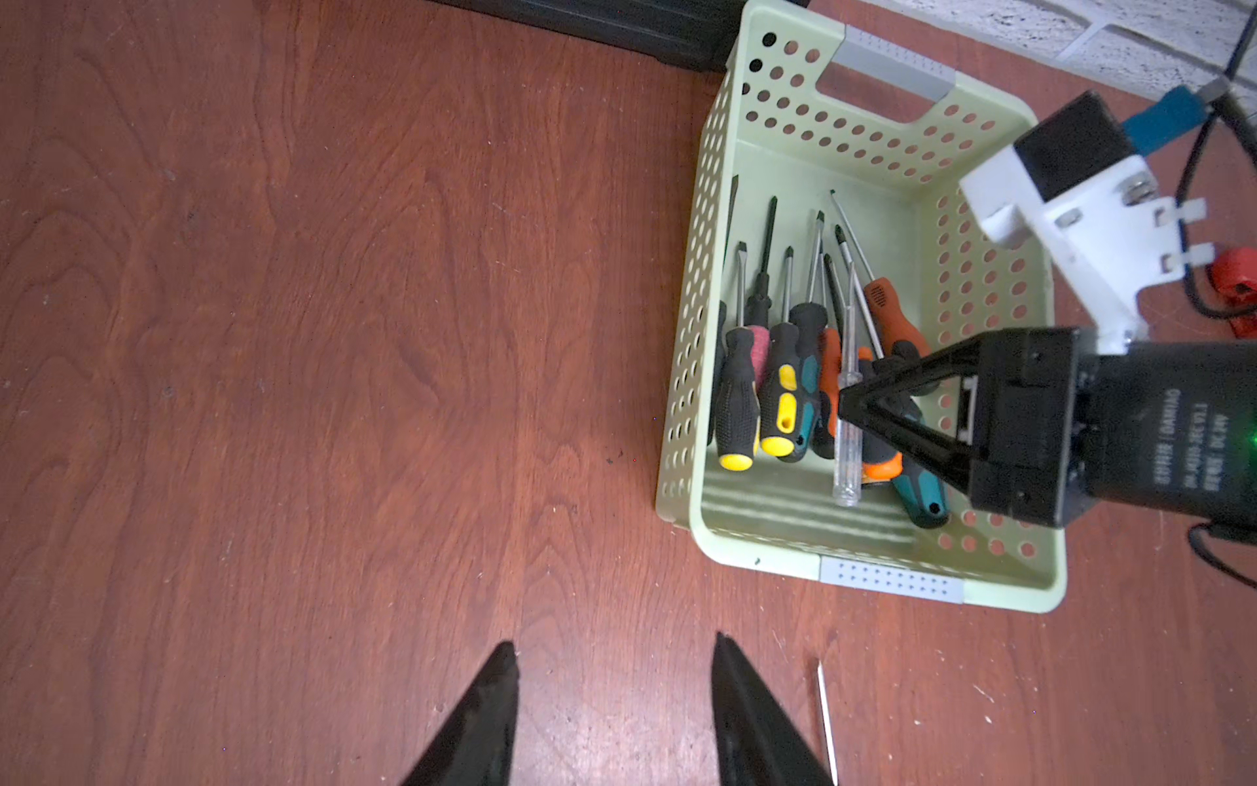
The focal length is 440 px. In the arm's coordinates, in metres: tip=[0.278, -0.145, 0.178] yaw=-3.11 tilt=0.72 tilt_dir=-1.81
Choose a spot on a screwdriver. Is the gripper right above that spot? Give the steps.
Screwdriver: pixel (735, 394)
Going straight down, the gripper lands at: (554, 559)
Gap right in the image ~ 0.096 m
Gap up in the image ~ 0.086 m
Image right, in the arm's axes = (cos(yaw), sin(yaw)) = (cos(-3.11), sin(-3.11)) = (-1.000, -0.032)
Image up, in the arm's axes = (-sin(yaw), cos(yaw)) = (0.032, -1.000)
Move = gap right * image right + gap up * image up = 0.096 * (-1.000, -0.032) + 0.086 * (0.032, -1.000) = (-0.093, -0.089) m
Target = tip + move = (0.278, -0.145) + (-0.093, -0.089) = (0.185, -0.234) m
Distance to move = sqrt((-0.093)**2 + (-0.089)**2) = 0.129 m
Lined up (within 0.02 m)? 0.129 >= 0.02, so no
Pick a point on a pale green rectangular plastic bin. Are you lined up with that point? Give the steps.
Pale green rectangular plastic bin: pixel (796, 143)
Going straight down, the gripper lands at: (554, 559)
Gap right in the image ~ 0.171 m
Gap up in the image ~ 0.278 m
Image right, in the arm's axes = (cos(yaw), sin(yaw)) = (cos(-3.11), sin(-3.11)) = (-1.000, -0.032)
Image up, in the arm's axes = (-sin(yaw), cos(yaw)) = (0.032, -1.000)
Move = gap right * image right + gap up * image up = 0.171 * (-1.000, -0.032) + 0.278 * (0.032, -1.000) = (-0.162, -0.283) m
Target = tip + move = (0.278, -0.145) + (-0.162, -0.283) = (0.116, -0.428) m
Distance to move = sqrt((-0.162)**2 + (-0.283)**2) = 0.326 m
Lined up (within 0.02 m)? 0.326 >= 0.02, so no
